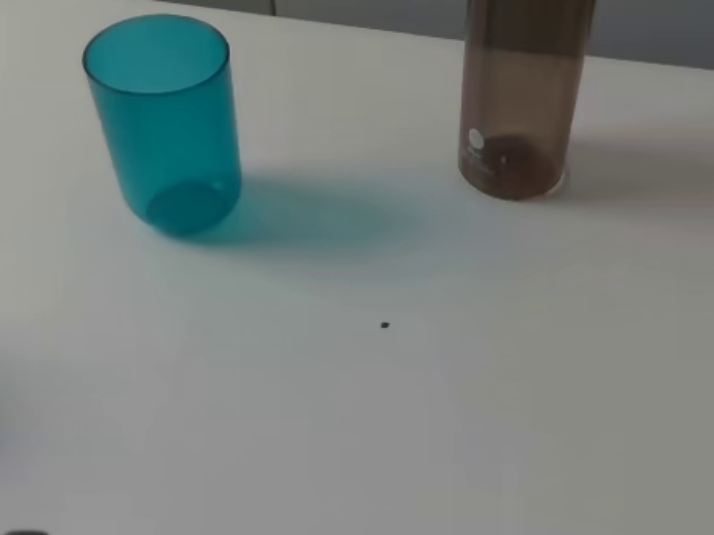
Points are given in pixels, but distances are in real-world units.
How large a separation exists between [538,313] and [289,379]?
0.439 feet

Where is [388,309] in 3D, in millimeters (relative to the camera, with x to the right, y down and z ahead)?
(16, 21, 512)

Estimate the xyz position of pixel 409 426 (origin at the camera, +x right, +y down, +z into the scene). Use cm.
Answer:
(2.5, 7.4, 45.8)

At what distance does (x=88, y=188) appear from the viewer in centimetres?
57.8

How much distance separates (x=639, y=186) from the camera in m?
0.582

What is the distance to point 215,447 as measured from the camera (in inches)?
17.75

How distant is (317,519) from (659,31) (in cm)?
57.8

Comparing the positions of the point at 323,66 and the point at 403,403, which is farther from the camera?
the point at 323,66

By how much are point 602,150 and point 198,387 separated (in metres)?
0.289

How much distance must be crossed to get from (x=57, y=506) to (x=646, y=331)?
0.292 meters

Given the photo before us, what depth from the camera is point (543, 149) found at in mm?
545

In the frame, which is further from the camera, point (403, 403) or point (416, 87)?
point (416, 87)

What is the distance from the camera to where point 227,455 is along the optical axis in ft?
1.469

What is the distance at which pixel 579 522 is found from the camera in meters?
0.423

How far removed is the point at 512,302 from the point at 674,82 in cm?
23.7

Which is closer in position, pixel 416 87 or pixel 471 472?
pixel 471 472

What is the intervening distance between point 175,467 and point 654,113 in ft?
1.241

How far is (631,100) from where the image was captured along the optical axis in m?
0.641

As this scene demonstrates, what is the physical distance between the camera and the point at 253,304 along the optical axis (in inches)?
20.22

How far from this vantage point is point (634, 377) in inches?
18.86

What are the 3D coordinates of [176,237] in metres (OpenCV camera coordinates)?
(-0.098, -0.016, 0.550)
